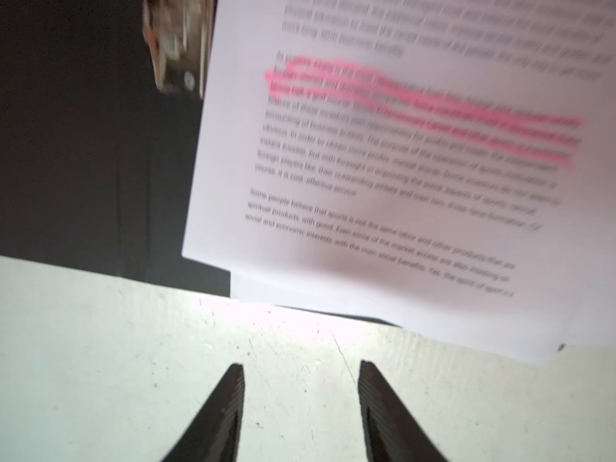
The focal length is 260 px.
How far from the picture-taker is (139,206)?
0.491 feet

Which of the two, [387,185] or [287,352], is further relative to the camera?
[287,352]

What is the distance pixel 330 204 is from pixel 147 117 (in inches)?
4.35

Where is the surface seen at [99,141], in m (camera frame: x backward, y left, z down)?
(-0.144, 0.120, -0.048)

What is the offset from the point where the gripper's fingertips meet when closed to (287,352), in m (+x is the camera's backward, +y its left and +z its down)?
(-0.065, 0.008, 0.020)

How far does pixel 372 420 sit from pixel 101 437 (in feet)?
0.741

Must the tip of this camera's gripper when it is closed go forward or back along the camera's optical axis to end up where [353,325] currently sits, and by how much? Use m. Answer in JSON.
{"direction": "forward", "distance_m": 0.057}

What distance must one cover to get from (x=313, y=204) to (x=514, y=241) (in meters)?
0.103

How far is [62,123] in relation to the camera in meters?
0.144

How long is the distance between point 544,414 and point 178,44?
0.274 m

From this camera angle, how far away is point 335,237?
0.467 ft

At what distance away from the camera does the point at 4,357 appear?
183mm

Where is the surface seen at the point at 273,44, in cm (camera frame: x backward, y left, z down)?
(-12.7, 1.7, -8.6)

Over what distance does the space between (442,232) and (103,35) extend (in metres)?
0.204

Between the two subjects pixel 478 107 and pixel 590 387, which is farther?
pixel 590 387

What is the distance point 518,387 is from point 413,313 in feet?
0.230

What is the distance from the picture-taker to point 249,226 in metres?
0.146

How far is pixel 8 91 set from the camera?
144mm

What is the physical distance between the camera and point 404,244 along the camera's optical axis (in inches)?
5.50

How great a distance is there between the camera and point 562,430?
0.497 ft

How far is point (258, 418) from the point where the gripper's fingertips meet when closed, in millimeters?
106

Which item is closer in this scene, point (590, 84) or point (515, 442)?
point (590, 84)

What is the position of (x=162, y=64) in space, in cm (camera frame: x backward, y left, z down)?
(-13.3, 7.7, -8.2)

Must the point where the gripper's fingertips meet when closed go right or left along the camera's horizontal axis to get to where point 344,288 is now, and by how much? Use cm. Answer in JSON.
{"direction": "right", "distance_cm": 2.5}

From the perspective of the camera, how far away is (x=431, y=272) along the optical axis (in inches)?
5.55
